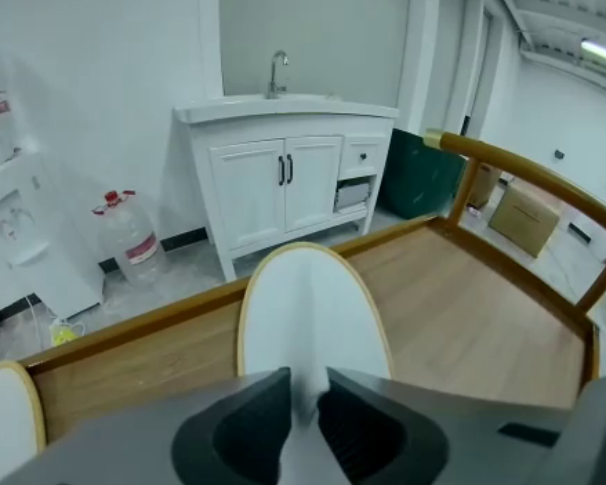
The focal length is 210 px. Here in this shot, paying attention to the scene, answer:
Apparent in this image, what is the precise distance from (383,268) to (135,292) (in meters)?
1.248

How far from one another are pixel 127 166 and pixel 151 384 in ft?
3.856

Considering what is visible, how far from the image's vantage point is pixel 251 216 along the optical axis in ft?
2.874

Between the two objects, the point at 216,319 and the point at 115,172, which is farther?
the point at 115,172

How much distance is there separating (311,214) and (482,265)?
871mm

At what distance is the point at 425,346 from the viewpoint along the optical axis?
14.0cm

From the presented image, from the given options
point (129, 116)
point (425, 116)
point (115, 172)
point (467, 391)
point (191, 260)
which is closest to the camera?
point (467, 391)

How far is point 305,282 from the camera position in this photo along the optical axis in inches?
5.70

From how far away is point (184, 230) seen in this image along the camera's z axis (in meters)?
1.187

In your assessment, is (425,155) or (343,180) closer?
(343,180)

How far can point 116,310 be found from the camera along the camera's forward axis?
0.826m

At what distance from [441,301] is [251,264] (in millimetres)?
1024

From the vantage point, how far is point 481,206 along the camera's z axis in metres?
1.960

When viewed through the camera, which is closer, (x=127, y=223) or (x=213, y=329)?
(x=213, y=329)

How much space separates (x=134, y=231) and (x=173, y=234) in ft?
1.025

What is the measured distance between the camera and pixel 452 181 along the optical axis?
1.296 metres

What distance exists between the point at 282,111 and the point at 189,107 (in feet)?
1.445

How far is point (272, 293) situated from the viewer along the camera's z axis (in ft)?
0.456

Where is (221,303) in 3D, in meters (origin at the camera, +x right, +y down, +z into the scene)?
(-0.067, 0.049, 0.158)

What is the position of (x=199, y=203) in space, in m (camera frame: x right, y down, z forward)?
(-0.609, -0.238, 1.159)

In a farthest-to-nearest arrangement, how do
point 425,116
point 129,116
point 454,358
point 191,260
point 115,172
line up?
point 425,116, point 191,260, point 115,172, point 129,116, point 454,358

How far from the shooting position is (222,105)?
556 mm

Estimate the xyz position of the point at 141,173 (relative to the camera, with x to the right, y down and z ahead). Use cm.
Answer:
(-82.2, -37.5, 90.0)
